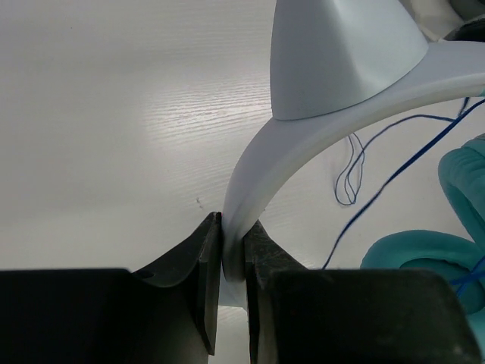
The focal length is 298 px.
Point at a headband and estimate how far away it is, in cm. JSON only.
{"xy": [303, 144], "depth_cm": 8.9}
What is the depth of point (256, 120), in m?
0.350
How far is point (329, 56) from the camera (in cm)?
7.9
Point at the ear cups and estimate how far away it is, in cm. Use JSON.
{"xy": [424, 258], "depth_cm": 18.1}
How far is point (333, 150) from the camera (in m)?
0.380
